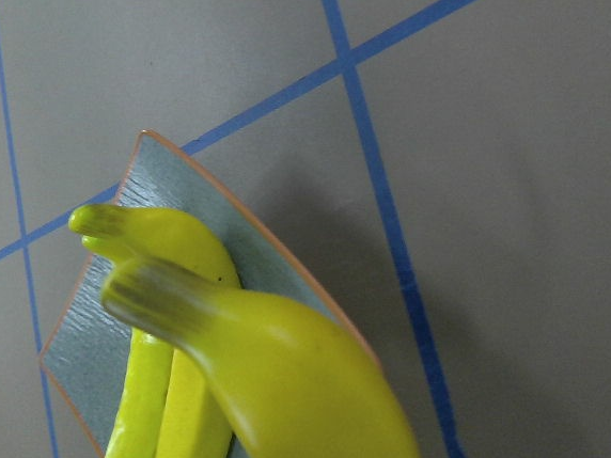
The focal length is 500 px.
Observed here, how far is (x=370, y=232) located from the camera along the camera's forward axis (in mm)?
289

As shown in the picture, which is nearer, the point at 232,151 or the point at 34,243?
the point at 232,151

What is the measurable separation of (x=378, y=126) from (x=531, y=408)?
0.168 meters

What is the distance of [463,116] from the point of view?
0.845ft

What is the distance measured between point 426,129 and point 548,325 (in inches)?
4.59

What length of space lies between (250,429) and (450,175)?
0.185 metres

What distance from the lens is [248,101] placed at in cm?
34.3

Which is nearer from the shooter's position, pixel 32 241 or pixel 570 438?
pixel 570 438

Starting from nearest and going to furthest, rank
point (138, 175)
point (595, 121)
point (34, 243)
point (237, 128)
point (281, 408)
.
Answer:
point (281, 408), point (595, 121), point (138, 175), point (237, 128), point (34, 243)

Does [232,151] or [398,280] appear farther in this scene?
[232,151]

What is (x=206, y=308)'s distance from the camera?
0.129m

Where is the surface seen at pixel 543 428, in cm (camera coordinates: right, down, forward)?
(11.3, 9.5, 23.5)

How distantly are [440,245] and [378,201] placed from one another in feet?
0.145

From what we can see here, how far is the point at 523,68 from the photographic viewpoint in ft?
0.788

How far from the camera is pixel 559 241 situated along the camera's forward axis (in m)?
0.231

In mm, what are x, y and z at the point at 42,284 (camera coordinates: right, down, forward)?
(-264, 56, 502)

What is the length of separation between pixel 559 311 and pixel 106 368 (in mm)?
289

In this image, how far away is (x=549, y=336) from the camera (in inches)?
9.21

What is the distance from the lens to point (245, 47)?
13.57 inches

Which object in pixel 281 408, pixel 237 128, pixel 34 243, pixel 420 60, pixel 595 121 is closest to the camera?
pixel 281 408

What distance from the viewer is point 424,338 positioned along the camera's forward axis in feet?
0.883

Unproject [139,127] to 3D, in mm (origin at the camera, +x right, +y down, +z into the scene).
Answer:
(-137, -84, 411)

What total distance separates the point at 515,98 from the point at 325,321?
0.576 feet
